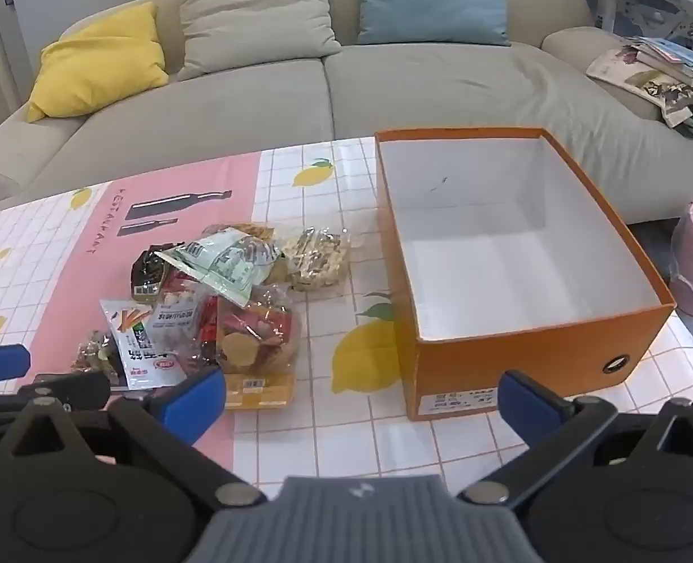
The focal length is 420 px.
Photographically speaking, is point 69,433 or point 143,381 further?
point 143,381

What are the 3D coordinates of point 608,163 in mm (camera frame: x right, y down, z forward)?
(561, -253, 760)

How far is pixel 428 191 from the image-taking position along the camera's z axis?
0.517m

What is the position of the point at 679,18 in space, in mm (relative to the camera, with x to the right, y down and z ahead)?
(1071, -851, 845)

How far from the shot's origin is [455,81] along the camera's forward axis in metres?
0.829

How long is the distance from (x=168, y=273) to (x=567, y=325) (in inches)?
16.39

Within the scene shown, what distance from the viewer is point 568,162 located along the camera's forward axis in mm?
407

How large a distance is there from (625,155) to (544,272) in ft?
1.833

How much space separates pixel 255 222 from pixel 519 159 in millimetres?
347

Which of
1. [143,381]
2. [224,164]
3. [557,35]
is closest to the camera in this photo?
[143,381]

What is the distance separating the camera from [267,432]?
343 mm

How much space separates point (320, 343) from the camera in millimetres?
405

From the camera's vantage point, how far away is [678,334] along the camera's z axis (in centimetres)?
36.5

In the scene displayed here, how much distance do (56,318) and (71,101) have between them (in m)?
0.810

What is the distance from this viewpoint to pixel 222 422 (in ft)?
1.155

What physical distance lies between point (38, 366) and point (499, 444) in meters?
0.504

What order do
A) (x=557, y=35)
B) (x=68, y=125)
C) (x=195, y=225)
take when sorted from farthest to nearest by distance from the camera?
(x=557, y=35) → (x=68, y=125) → (x=195, y=225)

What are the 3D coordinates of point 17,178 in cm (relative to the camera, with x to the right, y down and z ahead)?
(-78.8, -23.8, 76.4)

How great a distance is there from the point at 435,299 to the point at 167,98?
0.866 m

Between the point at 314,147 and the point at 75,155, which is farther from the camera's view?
the point at 75,155

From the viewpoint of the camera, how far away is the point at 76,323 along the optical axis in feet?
1.464

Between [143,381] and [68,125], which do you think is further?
[68,125]

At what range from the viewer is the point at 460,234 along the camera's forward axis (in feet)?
1.633
